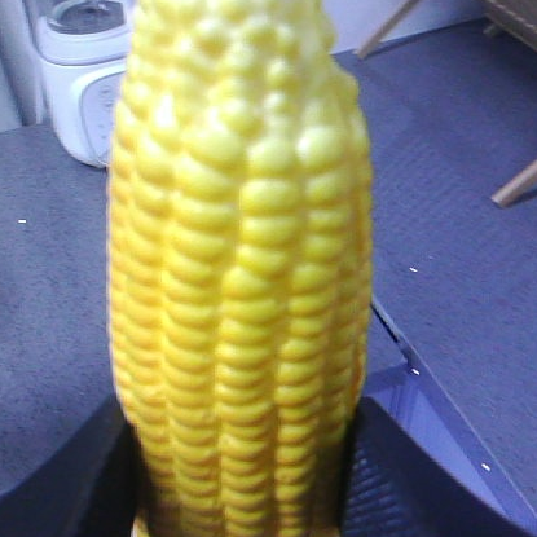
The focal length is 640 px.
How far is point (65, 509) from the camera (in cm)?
7.7
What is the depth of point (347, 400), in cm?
9.9
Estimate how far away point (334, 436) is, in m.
0.098
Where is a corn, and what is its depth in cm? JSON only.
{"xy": [241, 174], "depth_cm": 7.6}
